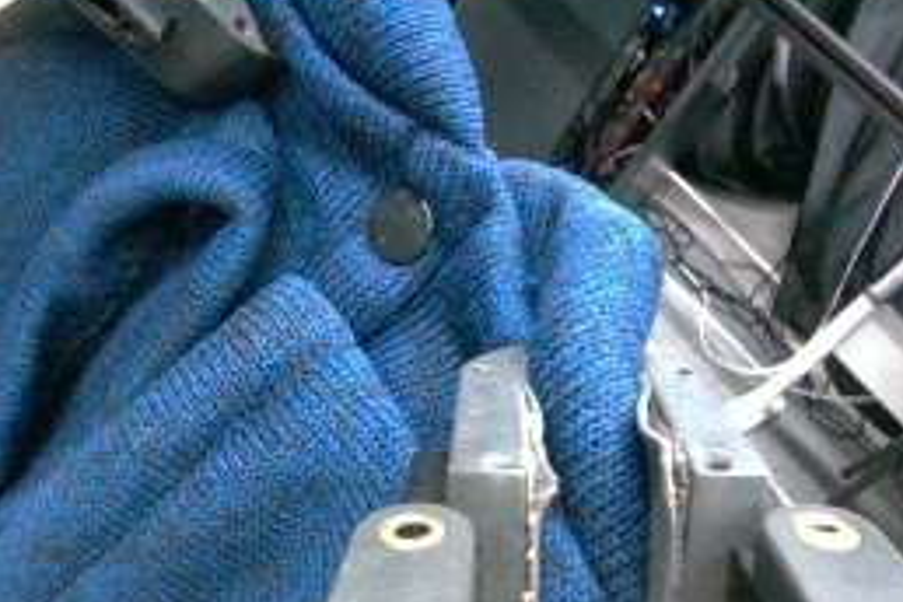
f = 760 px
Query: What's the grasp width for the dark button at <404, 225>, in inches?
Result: approximately 0.4 in
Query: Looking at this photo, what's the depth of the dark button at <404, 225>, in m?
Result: approximately 0.128 m
